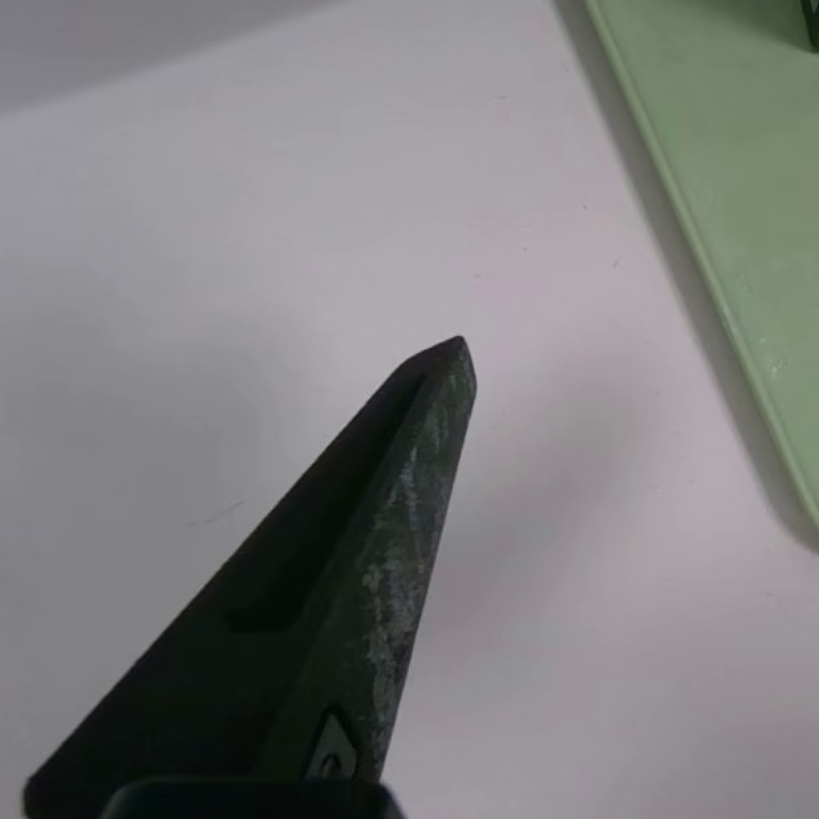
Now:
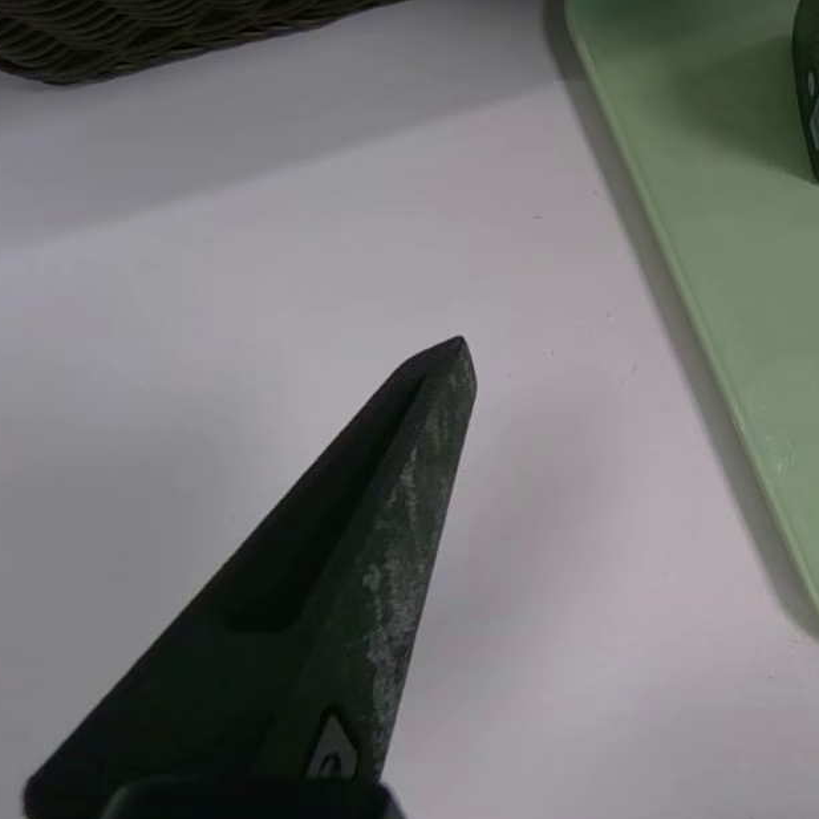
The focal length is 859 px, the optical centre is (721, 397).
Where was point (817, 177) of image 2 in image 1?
[814, 45]
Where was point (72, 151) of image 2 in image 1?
out of view
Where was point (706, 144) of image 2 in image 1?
[690, 9]
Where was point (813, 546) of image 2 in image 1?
[812, 455]
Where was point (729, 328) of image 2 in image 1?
[719, 220]
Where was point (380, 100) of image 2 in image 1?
out of view
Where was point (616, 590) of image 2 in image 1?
[602, 506]
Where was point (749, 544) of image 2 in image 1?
[744, 455]
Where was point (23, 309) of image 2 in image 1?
out of view
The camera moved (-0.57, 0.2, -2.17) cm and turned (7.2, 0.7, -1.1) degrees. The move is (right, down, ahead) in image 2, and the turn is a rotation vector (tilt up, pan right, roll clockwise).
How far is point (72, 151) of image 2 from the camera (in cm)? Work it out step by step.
In image 1: out of view, so can't triangulate
Depth by eye ≈ 27.3 cm
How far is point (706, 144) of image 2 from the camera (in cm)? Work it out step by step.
In image 1: (690, 9)
Lens distortion: small
With the camera's turn undone = (690, 9) rotated by (-7.2, -0.7, 1.1) degrees = (687, 132)
Shift in x = 687 − 706 = -19 px
Pixels from centre = 687 − 721 = -34 px
Depth = (focal length × move right − pixels from centre × move ahead) ÷ shift = (859 × (-0.57) − (-34) × (-2.17)) ÷ (-19) = (-489.63 − 73.78) ÷ (-19) = -563.41 ÷ (-19) = 29.7 cm
